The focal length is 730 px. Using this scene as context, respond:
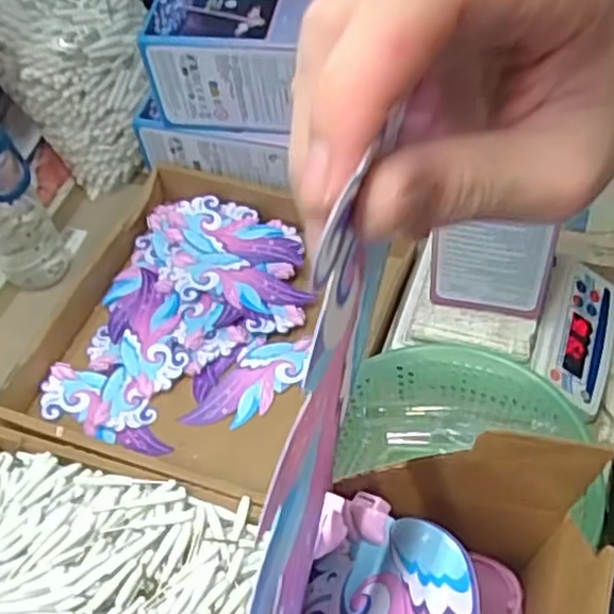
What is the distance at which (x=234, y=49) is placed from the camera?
81.0 cm

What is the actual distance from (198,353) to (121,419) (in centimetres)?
10.9

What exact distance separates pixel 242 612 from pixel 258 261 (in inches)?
16.14

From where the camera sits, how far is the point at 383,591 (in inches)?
9.56

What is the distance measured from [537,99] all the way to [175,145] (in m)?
0.801

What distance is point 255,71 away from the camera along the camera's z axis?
0.829 meters

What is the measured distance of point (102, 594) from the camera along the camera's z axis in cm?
61.1

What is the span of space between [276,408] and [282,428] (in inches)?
0.92

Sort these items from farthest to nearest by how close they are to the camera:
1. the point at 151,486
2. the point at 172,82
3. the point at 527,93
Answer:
the point at 172,82
the point at 151,486
the point at 527,93

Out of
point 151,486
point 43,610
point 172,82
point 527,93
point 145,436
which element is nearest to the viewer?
point 527,93

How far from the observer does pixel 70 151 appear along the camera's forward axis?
99.1 cm

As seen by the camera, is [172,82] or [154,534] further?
[172,82]

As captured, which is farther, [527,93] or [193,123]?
[193,123]

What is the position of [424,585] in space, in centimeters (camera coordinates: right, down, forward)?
(3.8, 9.1, 22.9)

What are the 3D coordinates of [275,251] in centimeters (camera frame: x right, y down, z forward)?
(-3.6, -6.2, 88.4)

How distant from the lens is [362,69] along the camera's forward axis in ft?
0.441

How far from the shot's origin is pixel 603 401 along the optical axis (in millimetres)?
723

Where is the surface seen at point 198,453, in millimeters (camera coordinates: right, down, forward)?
(-111, 155, 757)

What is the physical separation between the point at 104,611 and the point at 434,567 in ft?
1.528

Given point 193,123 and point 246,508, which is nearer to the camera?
point 246,508

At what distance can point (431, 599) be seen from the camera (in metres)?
0.222

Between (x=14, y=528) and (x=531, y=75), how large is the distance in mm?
629

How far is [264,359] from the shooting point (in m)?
0.804
